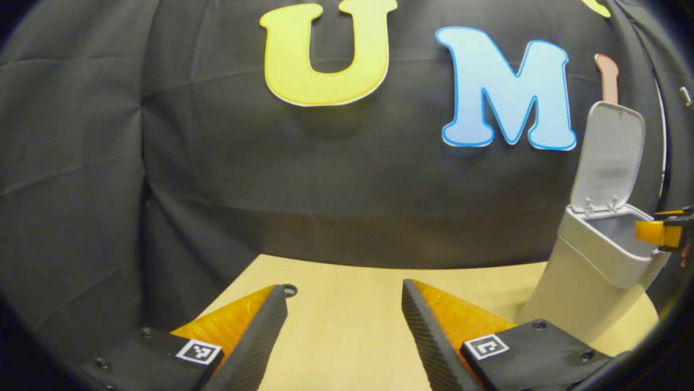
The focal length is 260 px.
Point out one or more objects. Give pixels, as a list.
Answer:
- wooden table (340, 374)

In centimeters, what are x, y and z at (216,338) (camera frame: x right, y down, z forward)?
(-5.5, 7.2, 8.1)

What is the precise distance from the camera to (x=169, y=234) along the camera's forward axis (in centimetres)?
76.8

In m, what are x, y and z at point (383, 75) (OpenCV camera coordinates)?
(0.084, -0.302, 0.497)

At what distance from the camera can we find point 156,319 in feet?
2.141

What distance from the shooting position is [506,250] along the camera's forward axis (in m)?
0.580

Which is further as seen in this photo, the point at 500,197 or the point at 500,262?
the point at 500,262

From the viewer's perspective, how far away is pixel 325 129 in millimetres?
562

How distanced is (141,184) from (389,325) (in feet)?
2.996

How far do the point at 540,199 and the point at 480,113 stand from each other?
305 mm

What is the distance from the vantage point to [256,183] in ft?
2.091

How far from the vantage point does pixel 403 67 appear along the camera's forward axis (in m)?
0.489

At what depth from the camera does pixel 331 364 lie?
359mm

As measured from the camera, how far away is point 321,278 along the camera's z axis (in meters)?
0.624

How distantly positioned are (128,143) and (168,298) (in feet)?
2.295

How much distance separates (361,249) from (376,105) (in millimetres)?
411

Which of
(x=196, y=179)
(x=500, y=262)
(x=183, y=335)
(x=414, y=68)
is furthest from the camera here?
(x=196, y=179)

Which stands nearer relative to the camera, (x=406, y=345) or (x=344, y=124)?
(x=406, y=345)
